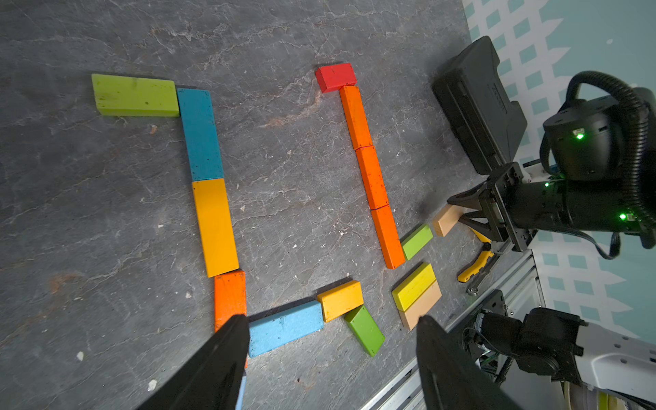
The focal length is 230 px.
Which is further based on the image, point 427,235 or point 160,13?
point 427,235

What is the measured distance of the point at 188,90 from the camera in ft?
0.768

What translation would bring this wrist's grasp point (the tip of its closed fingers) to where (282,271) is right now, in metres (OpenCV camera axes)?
(-0.057, 0.031, 0.178)

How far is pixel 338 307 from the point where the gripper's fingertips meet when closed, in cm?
20.8

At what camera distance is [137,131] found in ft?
0.720

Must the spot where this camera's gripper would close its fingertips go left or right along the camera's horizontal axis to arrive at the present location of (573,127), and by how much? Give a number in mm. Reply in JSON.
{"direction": "right", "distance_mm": 232}

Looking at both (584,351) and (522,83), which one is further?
(522,83)

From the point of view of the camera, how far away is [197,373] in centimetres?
6.5

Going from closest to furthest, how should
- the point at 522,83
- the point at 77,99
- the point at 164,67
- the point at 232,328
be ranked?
the point at 232,328 → the point at 77,99 → the point at 164,67 → the point at 522,83

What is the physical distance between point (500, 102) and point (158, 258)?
64.8 cm

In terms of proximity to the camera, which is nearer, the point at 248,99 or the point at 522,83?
the point at 248,99

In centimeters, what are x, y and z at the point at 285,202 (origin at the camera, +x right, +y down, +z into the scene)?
(-5.6, 0.4, 28.6)

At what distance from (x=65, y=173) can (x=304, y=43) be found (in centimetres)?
30.1

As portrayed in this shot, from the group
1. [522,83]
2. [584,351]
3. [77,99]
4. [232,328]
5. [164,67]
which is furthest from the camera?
[522,83]

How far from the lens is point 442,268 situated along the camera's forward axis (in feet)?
1.387

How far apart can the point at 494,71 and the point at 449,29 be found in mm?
148

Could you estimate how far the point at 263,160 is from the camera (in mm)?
279

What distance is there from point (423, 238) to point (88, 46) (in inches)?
18.27

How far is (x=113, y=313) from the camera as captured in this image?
0.195 meters

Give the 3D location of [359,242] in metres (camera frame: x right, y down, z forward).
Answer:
(0.043, 0.059, 0.335)

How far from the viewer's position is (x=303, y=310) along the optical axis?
0.265 metres

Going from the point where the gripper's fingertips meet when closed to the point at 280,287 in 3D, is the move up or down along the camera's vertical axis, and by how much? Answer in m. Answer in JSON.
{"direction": "down", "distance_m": 0.047}

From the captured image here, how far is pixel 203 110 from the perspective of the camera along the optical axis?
0.239 m

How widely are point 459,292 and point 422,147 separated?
0.271 m

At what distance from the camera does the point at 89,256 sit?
192 mm

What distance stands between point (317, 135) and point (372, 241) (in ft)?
0.554

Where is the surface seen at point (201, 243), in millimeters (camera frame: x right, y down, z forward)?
(-132, 42, 234)
